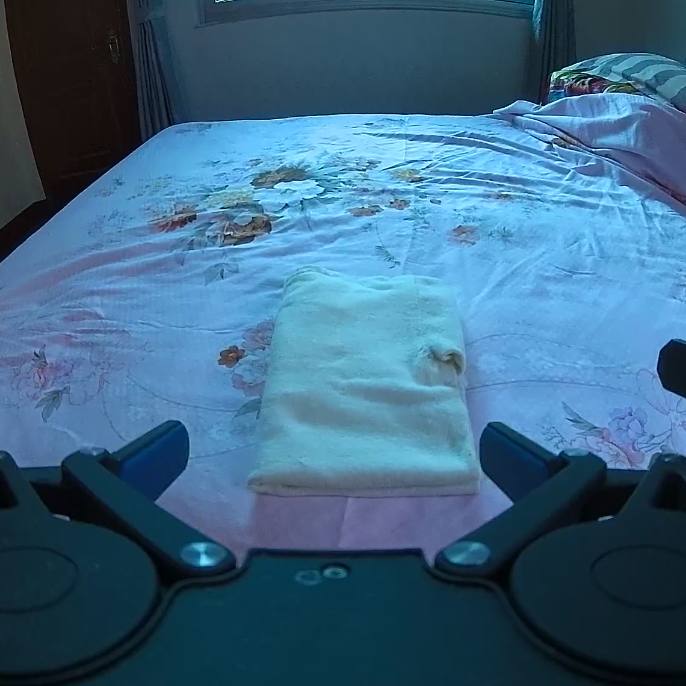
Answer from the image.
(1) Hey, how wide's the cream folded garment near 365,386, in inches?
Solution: 7.2 in
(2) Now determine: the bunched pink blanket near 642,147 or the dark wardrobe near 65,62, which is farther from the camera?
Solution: The dark wardrobe
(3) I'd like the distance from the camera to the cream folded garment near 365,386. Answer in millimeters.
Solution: 394 mm
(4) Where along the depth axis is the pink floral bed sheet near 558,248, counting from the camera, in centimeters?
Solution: 62.9 cm
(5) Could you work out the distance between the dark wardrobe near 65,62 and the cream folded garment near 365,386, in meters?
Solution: 2.593 m
